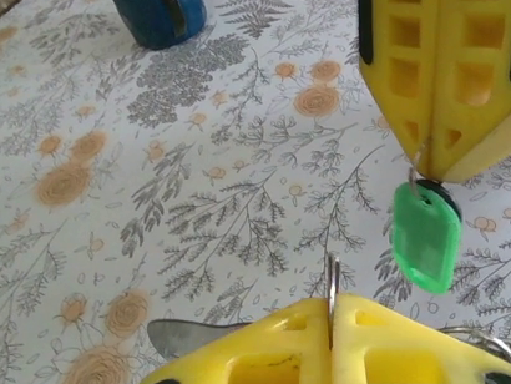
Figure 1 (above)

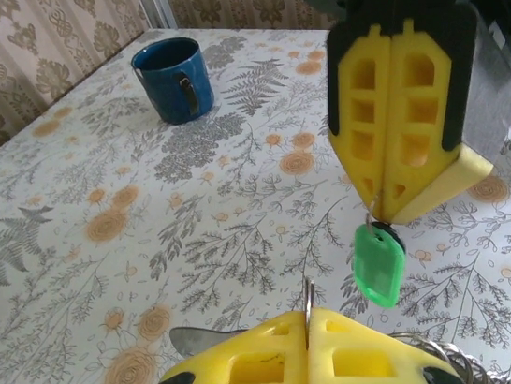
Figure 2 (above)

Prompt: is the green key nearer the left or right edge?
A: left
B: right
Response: B

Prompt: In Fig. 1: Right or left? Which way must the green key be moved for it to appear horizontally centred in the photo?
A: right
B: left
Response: B

